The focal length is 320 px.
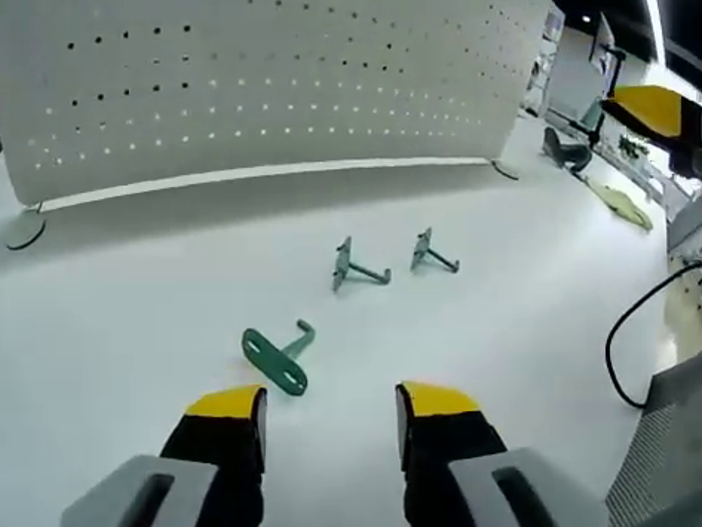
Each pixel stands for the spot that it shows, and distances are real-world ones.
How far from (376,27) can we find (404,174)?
0.187 m

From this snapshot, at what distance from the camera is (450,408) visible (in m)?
0.091

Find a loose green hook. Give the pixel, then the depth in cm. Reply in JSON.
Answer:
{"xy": [278, 357], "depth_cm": 15.3}

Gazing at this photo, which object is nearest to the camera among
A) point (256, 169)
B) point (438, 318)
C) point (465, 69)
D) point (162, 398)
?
point (162, 398)

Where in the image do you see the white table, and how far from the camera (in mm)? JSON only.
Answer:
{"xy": [66, 322], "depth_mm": 138}

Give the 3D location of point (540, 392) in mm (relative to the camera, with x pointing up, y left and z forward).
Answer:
(-95, -138, 183)

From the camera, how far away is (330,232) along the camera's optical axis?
26.6cm

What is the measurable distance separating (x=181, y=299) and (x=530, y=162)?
73.4cm

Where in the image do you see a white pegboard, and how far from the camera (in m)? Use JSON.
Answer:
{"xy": [258, 40], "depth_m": 0.213}

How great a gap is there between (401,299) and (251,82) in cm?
22.6

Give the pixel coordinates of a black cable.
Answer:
(610, 337)

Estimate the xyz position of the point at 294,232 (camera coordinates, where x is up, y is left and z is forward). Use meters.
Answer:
(0.026, 0.047, 0.256)

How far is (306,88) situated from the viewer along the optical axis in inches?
10.60

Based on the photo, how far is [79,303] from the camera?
0.151 m

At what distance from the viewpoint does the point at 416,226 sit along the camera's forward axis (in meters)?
0.301

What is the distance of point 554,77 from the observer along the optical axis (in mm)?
3472

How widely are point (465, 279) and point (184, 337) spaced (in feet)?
0.717

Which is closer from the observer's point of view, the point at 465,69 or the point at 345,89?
the point at 345,89

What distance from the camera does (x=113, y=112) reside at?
18.6cm

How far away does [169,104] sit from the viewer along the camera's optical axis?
212 mm

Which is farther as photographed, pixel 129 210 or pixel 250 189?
pixel 250 189
